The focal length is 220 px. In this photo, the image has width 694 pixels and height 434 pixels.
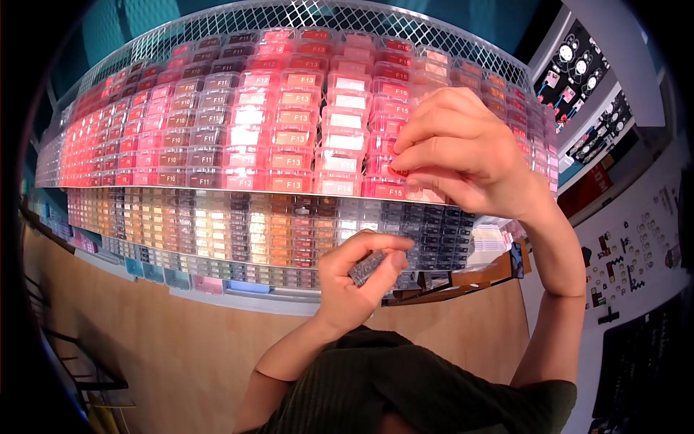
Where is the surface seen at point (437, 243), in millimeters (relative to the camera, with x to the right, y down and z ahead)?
(170, 59, 455)

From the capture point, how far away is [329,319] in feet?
0.721

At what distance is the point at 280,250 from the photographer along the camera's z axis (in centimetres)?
40.2

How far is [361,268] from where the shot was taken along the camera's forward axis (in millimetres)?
222

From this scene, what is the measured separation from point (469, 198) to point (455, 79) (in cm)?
15.0

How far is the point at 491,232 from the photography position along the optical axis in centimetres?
60.9

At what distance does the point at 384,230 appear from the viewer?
17.30 inches

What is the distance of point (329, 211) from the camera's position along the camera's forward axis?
41.1 cm

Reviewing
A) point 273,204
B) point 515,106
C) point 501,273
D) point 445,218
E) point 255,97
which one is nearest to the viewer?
point 255,97

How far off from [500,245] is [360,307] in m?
0.596

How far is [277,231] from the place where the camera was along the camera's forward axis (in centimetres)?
40.0

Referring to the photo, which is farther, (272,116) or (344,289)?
(344,289)

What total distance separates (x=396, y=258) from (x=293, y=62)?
8.57 inches

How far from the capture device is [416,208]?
43.9 cm

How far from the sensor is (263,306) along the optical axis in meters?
1.284

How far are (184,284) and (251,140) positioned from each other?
0.923 m

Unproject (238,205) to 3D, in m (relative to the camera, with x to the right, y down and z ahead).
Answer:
(-0.232, -0.020, 0.384)

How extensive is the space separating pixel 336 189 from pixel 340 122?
6.1cm

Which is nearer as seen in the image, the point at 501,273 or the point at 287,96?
the point at 287,96

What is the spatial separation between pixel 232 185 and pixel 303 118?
0.284ft

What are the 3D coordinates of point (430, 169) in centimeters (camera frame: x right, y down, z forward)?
(6.1, -3.9, 17.7)

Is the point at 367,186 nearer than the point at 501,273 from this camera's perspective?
Yes

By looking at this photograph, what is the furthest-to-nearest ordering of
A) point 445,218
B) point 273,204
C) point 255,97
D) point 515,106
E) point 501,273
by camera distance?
point 501,273 → point 445,218 → point 273,204 → point 515,106 → point 255,97
